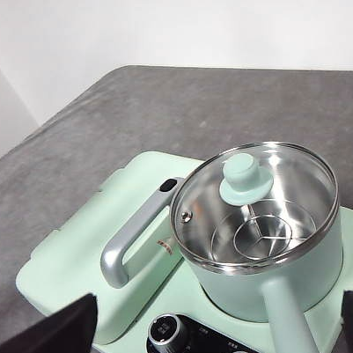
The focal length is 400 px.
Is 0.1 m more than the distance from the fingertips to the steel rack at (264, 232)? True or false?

false

